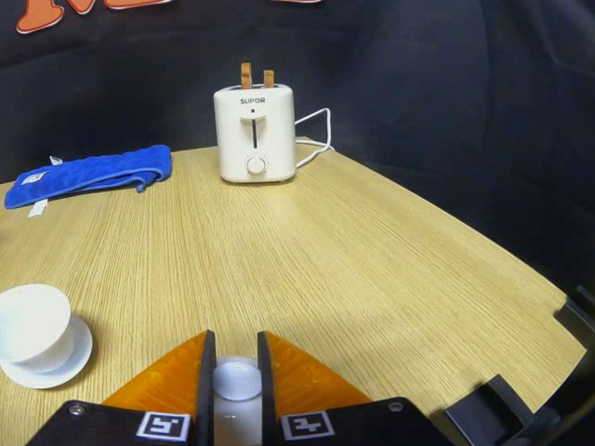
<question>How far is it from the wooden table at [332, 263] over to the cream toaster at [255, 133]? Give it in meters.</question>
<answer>0.264 meters</answer>
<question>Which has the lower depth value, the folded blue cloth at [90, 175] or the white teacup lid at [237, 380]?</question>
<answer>The white teacup lid</answer>
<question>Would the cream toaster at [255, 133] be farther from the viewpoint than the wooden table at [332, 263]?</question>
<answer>Yes</answer>
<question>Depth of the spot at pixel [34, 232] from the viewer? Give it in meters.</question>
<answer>0.314 meters</answer>
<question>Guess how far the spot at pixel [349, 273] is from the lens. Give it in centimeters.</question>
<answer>28.2 centimeters</answer>
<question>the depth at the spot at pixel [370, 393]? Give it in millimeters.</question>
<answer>161 millimeters</answer>
